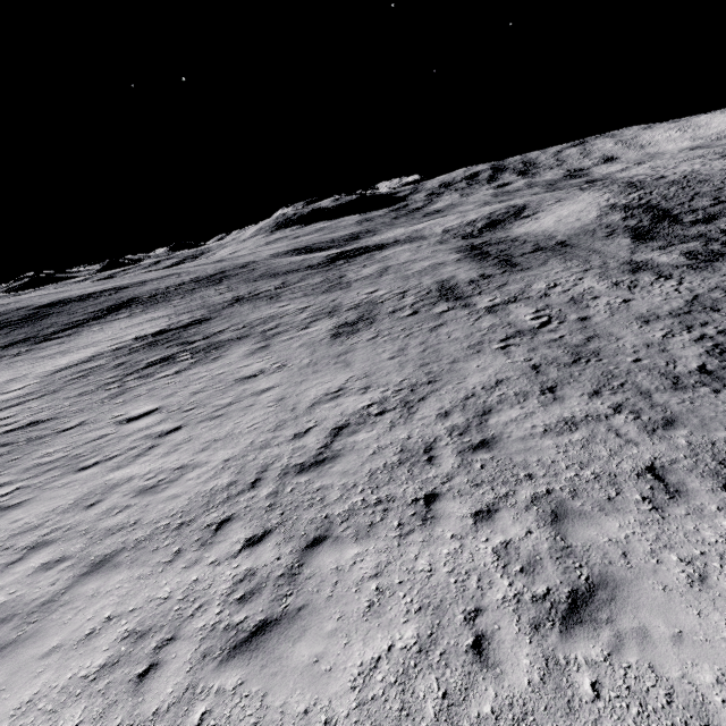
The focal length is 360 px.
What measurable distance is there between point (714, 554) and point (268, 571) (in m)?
6.38

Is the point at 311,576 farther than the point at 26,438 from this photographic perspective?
No

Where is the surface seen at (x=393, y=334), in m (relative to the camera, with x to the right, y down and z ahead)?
(1.58, -1.52, 19.09)

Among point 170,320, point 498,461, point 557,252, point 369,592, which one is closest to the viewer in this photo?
point 369,592

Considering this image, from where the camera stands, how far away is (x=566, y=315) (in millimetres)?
16875

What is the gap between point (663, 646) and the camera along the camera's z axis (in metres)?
3.92

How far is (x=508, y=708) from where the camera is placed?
3594mm

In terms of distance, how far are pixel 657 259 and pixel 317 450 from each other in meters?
26.4

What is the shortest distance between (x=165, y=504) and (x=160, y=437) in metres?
4.57

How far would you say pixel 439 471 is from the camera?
7.72 metres

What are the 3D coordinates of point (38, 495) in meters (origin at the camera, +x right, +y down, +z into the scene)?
(-8.82, 3.59, 9.85)

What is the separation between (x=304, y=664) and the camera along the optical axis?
432cm

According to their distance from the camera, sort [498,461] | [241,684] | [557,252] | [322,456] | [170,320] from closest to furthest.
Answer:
[241,684] < [498,461] < [322,456] < [557,252] < [170,320]

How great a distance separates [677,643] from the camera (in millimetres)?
3916

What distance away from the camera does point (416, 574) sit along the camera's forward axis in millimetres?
5324

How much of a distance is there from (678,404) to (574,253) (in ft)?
81.6

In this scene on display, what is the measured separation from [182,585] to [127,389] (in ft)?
51.7

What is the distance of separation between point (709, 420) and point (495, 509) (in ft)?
18.7

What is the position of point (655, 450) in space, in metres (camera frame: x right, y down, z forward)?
(5.83, 1.76, 7.25)

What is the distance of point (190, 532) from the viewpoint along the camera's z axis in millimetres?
7160

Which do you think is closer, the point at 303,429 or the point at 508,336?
the point at 303,429

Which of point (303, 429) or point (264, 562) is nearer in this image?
point (264, 562)

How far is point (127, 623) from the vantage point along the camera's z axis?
533 cm
